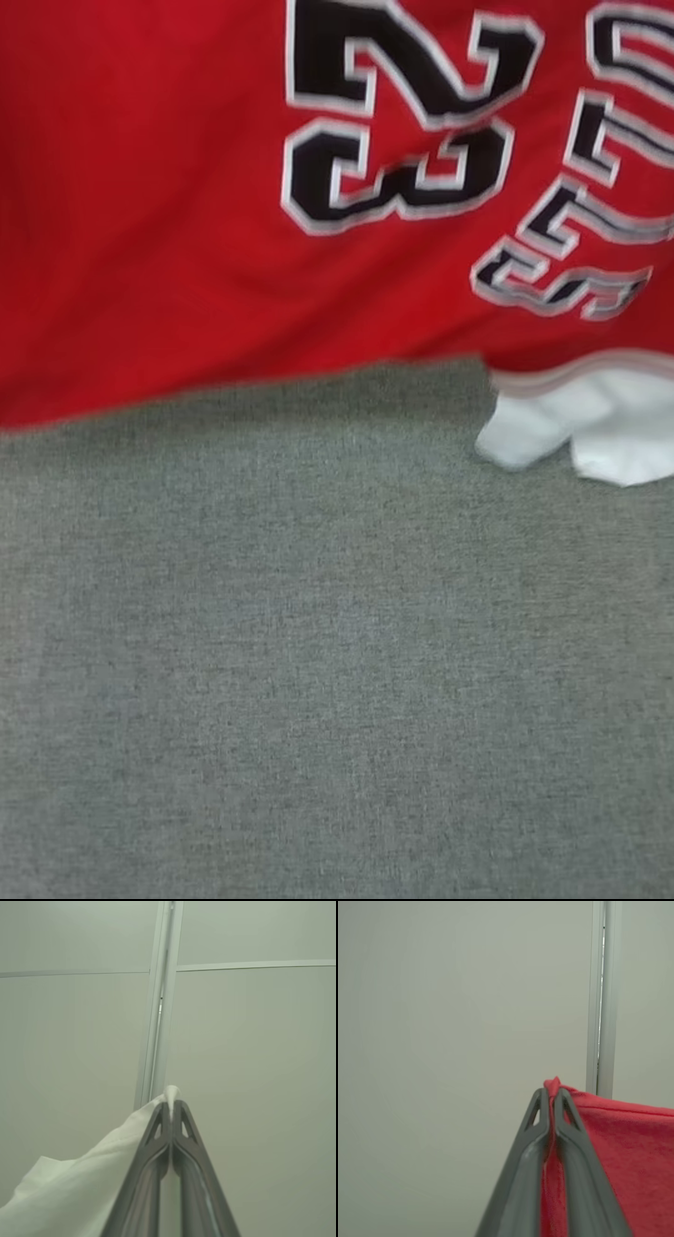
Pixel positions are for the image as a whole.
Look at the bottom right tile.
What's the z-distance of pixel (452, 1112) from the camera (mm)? The camera is 546 millimetres from pixel (452, 1112).
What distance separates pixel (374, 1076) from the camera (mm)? 533 millimetres or so.
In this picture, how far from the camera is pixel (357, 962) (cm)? 52 centimetres from the camera.
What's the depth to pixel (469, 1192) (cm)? It's 55 centimetres away.
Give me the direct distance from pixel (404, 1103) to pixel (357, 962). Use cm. Around 30 centimetres, point to point.
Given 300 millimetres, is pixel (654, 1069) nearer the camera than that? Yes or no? no
